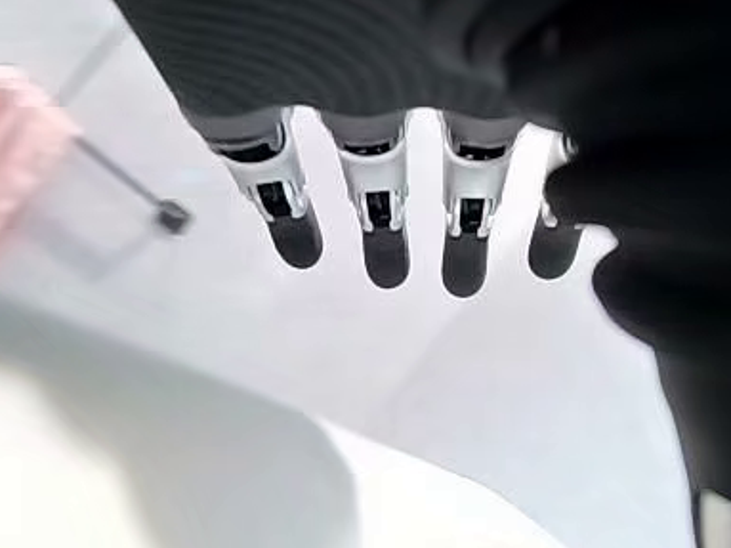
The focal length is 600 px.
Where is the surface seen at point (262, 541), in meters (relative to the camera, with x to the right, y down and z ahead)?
(-0.028, 0.072, 0.157)

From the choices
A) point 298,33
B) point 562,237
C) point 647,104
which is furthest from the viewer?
point 562,237

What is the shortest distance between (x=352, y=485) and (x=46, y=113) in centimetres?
99.0

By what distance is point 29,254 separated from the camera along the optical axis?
41.08 inches

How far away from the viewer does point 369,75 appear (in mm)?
68

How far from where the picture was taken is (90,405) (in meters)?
0.170

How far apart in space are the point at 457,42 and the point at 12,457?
14.6 centimetres

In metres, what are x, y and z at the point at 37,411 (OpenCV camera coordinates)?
(-0.084, 0.037, 0.164)

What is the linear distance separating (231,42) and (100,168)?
41.89 inches

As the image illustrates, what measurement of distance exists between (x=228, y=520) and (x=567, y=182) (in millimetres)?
138

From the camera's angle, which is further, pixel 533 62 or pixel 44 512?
pixel 44 512

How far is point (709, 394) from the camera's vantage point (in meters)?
0.053

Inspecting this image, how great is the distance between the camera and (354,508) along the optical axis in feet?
0.566

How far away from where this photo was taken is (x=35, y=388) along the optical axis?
6.68 inches

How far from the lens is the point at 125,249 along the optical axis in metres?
1.076

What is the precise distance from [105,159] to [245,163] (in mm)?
1005

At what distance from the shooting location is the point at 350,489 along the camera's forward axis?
177mm

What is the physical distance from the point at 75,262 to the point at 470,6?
3.672 ft

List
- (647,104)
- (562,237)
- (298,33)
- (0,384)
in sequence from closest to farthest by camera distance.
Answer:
(647,104) < (298,33) < (562,237) < (0,384)

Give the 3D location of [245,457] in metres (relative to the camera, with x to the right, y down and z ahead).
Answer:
(-0.034, 0.052, 0.170)

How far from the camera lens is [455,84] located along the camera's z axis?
0.218ft

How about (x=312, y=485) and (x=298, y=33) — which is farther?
(x=312, y=485)

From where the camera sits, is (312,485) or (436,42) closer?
(436,42)
